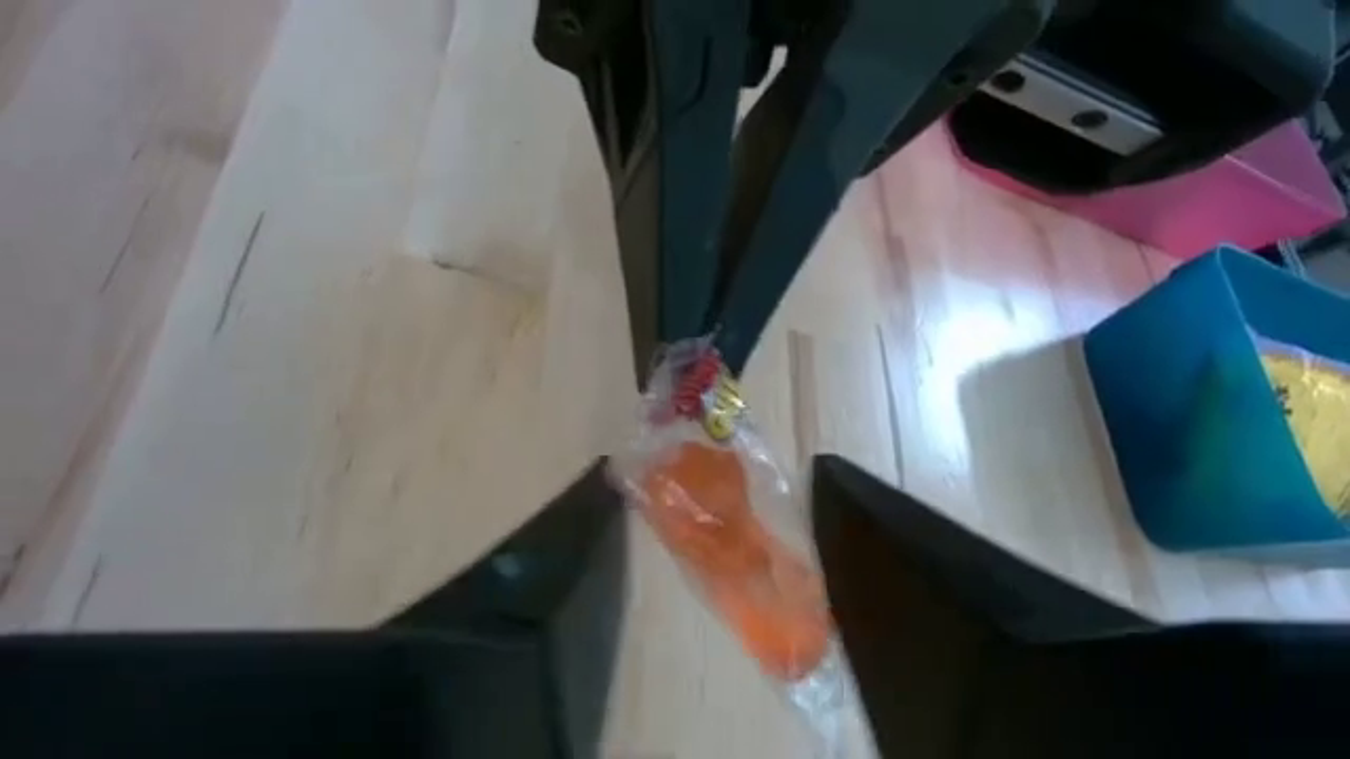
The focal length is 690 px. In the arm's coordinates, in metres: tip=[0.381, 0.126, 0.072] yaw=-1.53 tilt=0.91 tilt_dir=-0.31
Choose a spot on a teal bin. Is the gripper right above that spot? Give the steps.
Teal bin: at (1220, 488)
Where the gripper would land: (583, 581)
Gap right in the picture ≈ 0.246 m
Gap up in the picture ≈ 0.049 m
Picture right, in the arm's axes = (cos(yaw), sin(yaw)) = (cos(-1.53), sin(-1.53)) = (0.041, -0.999)
Picture up, in the arm's axes = (-sin(yaw), cos(yaw)) = (0.999, 0.041)
Move = gap right · picture right + gap up · picture up = 0.246 · (0.041, -0.999) + 0.049 · (0.999, 0.041) = (0.059, -0.244) m
Goal = tip + move = (0.381, 0.126) + (0.059, -0.244) = (0.440, -0.118) m
Distance to move = √(0.059² + (-0.244)²) = 0.251 m
Lined up (within 0.02 m)? 0.251 ≥ 0.02, so no
